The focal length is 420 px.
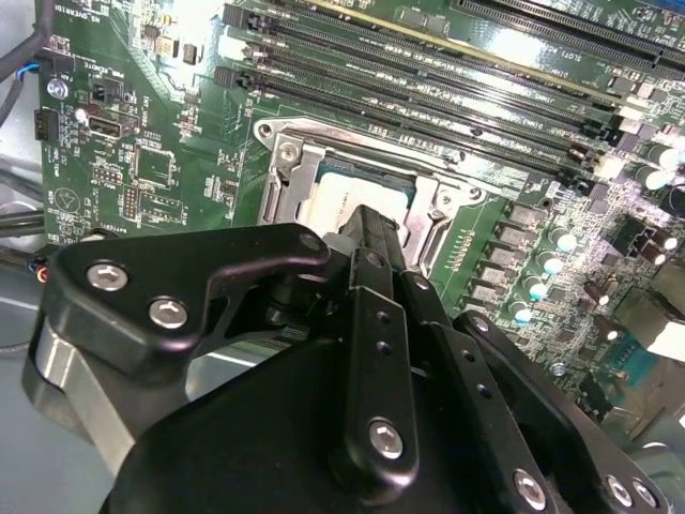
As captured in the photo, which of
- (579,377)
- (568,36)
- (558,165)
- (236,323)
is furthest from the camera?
(579,377)

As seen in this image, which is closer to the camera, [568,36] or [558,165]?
[568,36]

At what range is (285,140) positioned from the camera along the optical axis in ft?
0.585

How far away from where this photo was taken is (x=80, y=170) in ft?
0.636

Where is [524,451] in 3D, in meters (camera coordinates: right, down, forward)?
(0.032, 0.034, 0.073)

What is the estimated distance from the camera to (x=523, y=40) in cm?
16.0

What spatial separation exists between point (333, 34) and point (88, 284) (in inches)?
5.30

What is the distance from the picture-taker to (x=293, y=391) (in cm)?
7.3

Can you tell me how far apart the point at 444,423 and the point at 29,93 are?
0.221 meters

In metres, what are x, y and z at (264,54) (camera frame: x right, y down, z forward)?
(-0.029, -0.078, 0.163)

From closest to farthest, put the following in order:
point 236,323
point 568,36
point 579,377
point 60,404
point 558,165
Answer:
point 60,404 < point 236,323 < point 568,36 < point 558,165 < point 579,377

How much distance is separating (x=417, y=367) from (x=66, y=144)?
0.184 meters

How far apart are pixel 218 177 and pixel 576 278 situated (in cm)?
17.7

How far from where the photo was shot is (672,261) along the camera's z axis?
0.194m

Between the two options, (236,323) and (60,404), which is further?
(236,323)

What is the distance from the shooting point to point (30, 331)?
209mm

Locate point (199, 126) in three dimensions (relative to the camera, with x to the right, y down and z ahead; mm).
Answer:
(-61, -55, 182)

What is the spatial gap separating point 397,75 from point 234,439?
149 millimetres

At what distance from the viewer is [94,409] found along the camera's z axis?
6.6cm

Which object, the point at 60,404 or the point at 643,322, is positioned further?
the point at 643,322

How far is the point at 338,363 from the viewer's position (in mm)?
81

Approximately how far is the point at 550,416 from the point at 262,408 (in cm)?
6.6

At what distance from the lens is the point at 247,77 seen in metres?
0.159
